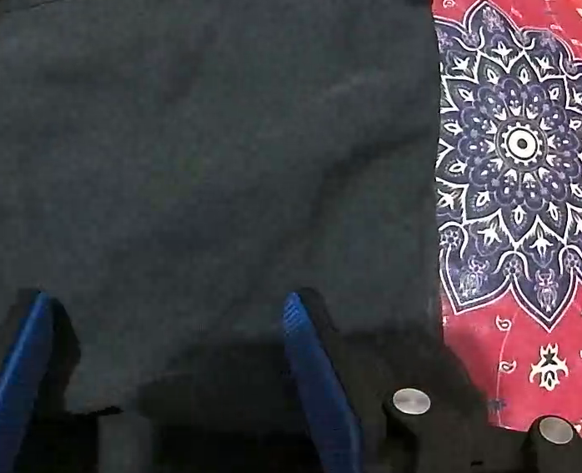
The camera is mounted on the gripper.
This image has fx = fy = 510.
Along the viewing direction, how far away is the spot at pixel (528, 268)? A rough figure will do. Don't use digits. one hundred fifty-five millimetres
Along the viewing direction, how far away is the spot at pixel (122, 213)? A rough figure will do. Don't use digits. one hundred twenty-two millimetres
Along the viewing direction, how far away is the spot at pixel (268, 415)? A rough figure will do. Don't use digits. one hundred twenty-two millimetres
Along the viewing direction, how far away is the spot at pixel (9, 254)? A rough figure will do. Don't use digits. one hundred fourteen millimetres
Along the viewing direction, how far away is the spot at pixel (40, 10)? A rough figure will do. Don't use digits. one hundred twenty-four millimetres
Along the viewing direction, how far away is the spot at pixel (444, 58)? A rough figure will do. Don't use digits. one hundred seventy-eight millimetres
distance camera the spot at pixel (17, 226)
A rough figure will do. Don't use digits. one hundred sixteen millimetres
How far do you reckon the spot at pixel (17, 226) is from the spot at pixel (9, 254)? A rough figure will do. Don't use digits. eight millimetres
